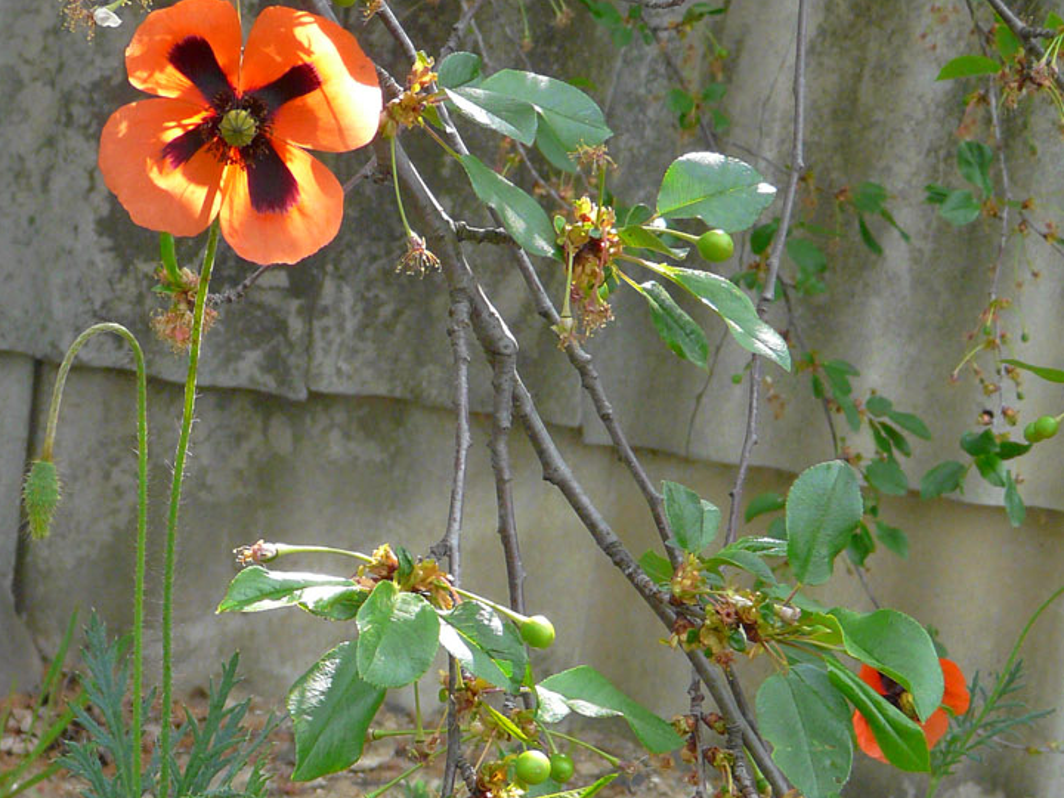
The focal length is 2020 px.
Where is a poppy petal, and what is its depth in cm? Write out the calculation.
Location: (333, 89)
Edge pixels: (257, 16), (365, 142)
Span in the image = √((365 - 257)² + (142 - 16)²) = 166 px
Real span ≈ 4.2 cm
Depth = focal length · real span / span in the image = 2020 · 4.2 / 166 = 51.1 cm
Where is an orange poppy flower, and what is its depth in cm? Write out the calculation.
Location: (240, 127)
Edge pixels: (101, 169), (377, 84)
Span in the image = √((377 - 101)² + (169 - 84)²) = 289 px
Real span ≈ 7.7 cm
Depth = focal length · real span / span in the image = 2020 · 7.7 / 289 = 53.8 cm
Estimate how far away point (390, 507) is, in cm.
141.6
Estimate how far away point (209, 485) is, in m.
1.414
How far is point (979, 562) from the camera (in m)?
1.279
